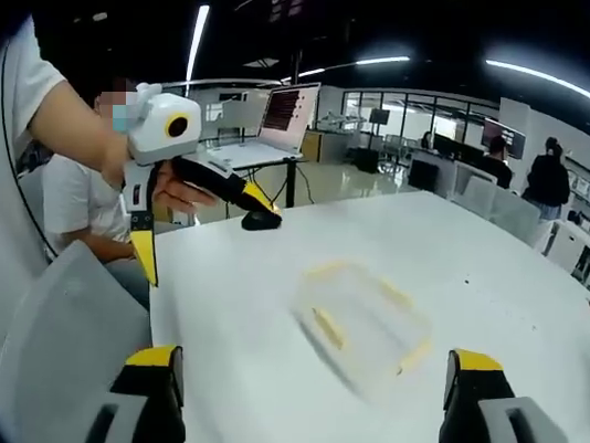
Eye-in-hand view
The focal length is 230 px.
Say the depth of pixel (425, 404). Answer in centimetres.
around 18.3 centimetres
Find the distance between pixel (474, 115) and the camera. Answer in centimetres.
around 351.3 centimetres
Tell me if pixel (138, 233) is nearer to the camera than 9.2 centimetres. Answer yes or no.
no
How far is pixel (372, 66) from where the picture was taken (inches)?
around 178.3 inches
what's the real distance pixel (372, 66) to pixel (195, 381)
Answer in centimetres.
around 619.9 centimetres
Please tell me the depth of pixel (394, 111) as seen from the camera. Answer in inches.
around 203.0 inches
